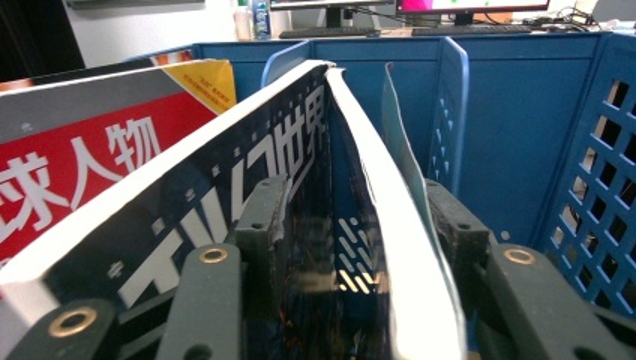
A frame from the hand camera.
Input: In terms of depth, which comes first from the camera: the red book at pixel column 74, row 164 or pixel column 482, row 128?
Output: Closer: the red book at pixel column 74, row 164
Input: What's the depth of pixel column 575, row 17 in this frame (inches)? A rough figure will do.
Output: It's about 50 inches away.
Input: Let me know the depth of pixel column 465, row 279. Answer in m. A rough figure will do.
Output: It's about 0.07 meters away.
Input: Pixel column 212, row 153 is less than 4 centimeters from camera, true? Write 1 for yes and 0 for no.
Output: 0
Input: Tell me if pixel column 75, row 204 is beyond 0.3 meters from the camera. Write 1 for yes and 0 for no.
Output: 0
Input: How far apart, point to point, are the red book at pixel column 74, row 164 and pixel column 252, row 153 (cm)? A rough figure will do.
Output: Around 9 centimeters, point to point.
